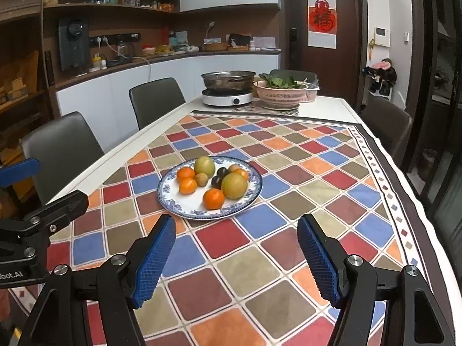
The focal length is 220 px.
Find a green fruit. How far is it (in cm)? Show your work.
Location: (234, 185)
Edges: (224, 177), (243, 195)
Size in pixels = √((243 − 224)² + (195 − 177)²) = 26 px
Physical size ≈ 4.7 cm
Distance from the camera = focal length × physical size ÷ size in pixels = 220 × 4.7 ÷ 26 = 39.8 cm
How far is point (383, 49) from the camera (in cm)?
170.2
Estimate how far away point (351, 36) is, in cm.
190.1
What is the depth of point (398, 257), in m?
0.253
